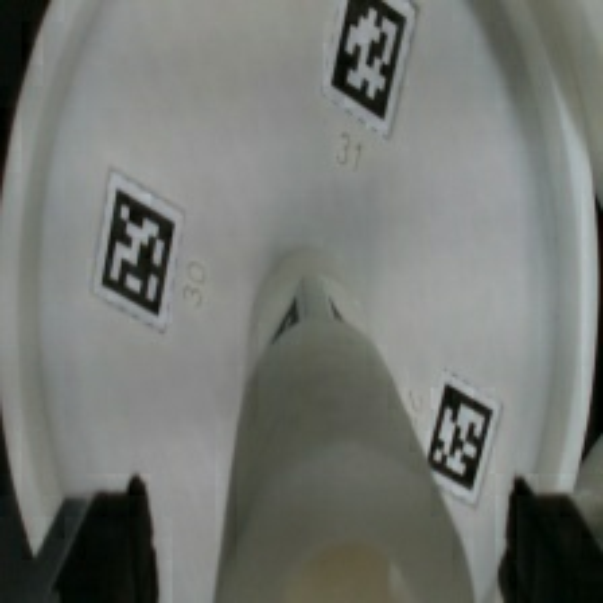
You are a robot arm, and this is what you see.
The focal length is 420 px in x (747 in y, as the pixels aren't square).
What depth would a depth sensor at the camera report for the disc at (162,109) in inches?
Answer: 5.7
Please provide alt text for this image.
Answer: Wrist-camera view of a pale cylindrical object in front of a round white surface bearing printed markers.
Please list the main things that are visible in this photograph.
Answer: A pale round disc-like surface, a pale post-like object, several black-and-white square markers and two dark gripper fingers are visible.
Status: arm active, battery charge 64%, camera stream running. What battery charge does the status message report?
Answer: 64%
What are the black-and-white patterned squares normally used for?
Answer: They are normally used as visual markers that allow a camera to identify and locate objects.
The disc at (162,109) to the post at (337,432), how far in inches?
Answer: 4.2
